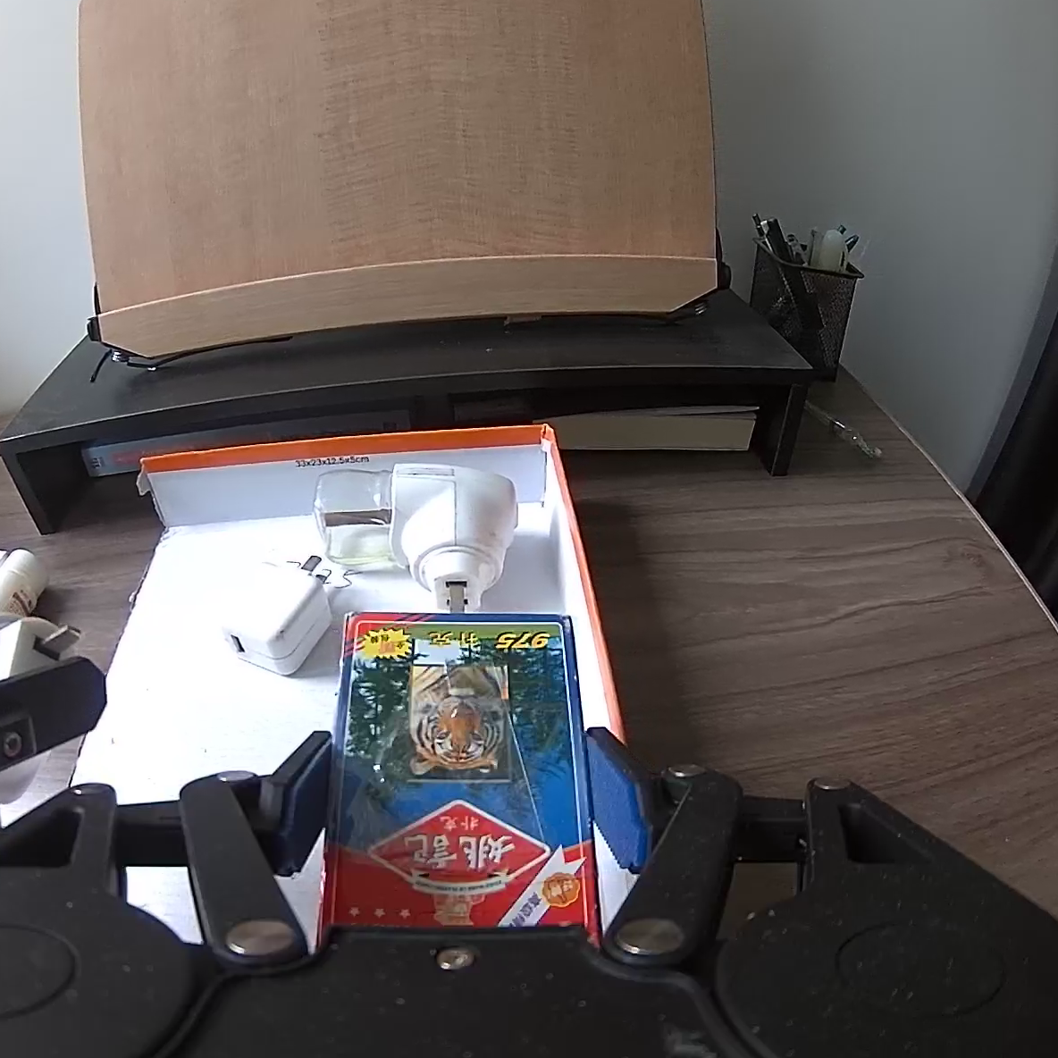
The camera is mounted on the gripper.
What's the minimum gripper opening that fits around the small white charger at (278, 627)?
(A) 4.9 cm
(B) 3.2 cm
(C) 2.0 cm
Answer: A
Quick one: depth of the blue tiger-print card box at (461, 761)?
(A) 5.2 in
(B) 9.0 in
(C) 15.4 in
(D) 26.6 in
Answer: A
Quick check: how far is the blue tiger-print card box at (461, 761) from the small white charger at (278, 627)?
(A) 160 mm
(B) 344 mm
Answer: A
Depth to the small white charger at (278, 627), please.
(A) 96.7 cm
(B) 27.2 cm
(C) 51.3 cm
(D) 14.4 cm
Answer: B
